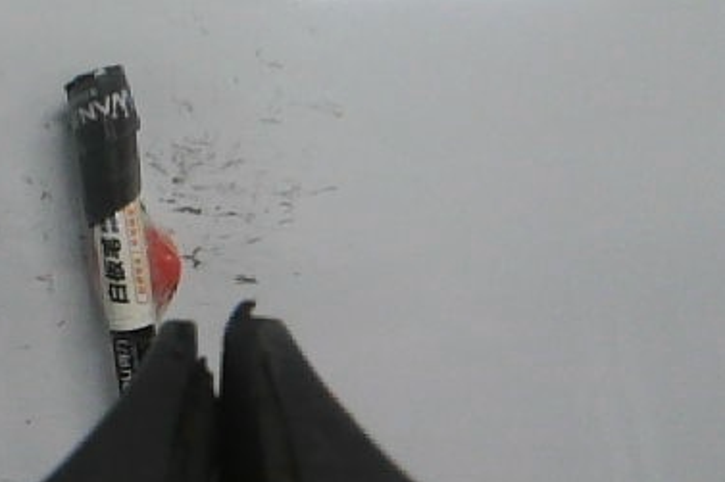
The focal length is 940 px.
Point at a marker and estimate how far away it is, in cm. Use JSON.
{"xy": [99, 96], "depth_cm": 28.2}
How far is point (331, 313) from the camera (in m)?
0.320
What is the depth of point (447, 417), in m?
0.325
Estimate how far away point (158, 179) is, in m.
0.314
